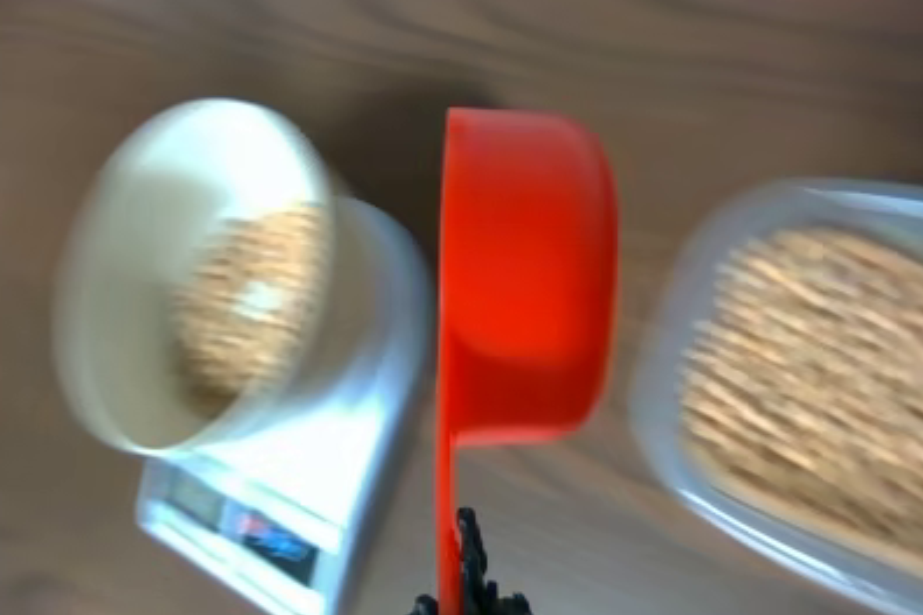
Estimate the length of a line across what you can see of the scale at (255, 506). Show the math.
Physical size ≈ 20.9 cm
Edge pixels: (217, 576), (424, 263)
Size in the image = sqrt((424 - 217)^2 + (576 - 263)^2) = 375 px
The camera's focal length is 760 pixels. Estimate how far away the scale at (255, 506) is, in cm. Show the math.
Depth = focal length * physical size / size in the image = 760 * 20.9 / 375 = 42.4 cm
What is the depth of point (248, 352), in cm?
39.0
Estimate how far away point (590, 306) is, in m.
0.111
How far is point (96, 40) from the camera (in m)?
0.593
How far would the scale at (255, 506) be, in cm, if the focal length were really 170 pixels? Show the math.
Depth = focal length * physical size / size in the image = 170 * 20.9 / 375 = 9.5 cm
